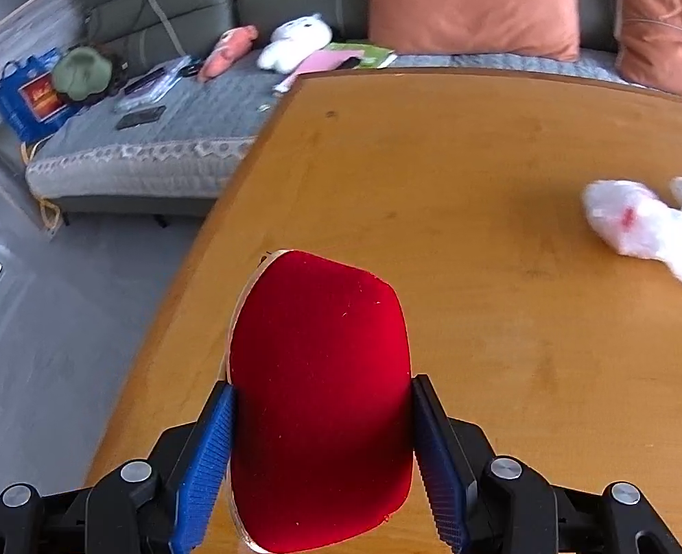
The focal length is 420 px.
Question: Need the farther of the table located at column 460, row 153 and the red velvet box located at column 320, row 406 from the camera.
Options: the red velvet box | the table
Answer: the table

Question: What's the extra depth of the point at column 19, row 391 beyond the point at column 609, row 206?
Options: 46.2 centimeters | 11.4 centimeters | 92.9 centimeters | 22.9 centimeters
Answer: 92.9 centimeters

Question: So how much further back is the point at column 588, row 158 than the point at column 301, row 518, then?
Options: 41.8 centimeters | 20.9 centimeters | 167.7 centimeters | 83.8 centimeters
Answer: 20.9 centimeters

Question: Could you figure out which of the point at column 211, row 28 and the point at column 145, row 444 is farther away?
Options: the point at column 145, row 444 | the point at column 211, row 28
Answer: the point at column 211, row 28

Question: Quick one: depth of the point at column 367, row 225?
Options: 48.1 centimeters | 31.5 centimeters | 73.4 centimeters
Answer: 31.5 centimeters

